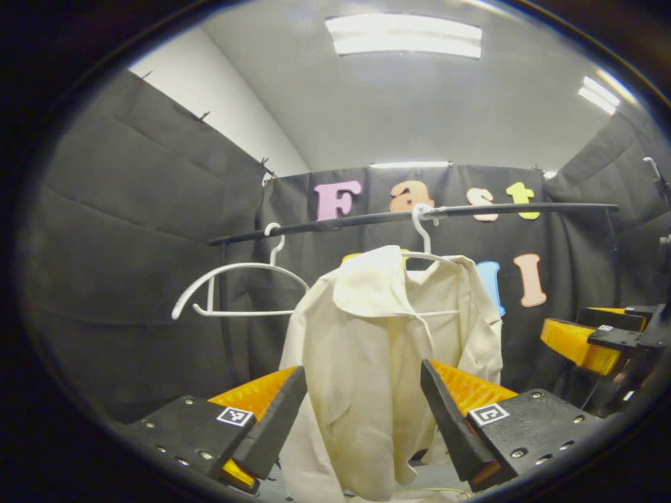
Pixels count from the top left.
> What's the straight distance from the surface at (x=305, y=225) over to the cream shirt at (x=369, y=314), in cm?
27.0 centimeters
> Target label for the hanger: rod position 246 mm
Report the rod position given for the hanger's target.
The hanger's target rod position is 246 mm.
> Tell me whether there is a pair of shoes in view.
No, there are no shoes in view.
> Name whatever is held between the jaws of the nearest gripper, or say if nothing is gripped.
nothing gripped
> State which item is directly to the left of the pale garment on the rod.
an empty white hanger
